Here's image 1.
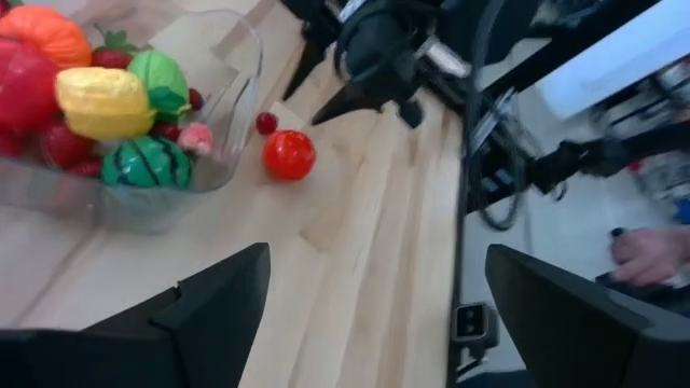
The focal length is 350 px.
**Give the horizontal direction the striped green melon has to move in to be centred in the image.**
right

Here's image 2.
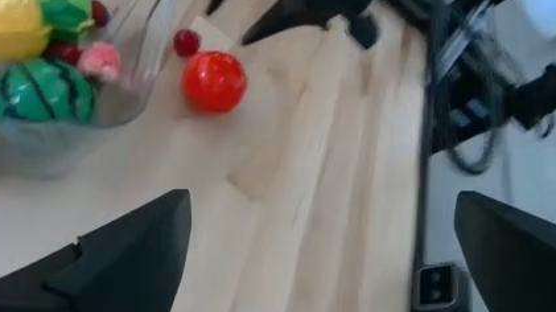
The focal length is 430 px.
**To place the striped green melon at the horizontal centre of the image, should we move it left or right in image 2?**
right

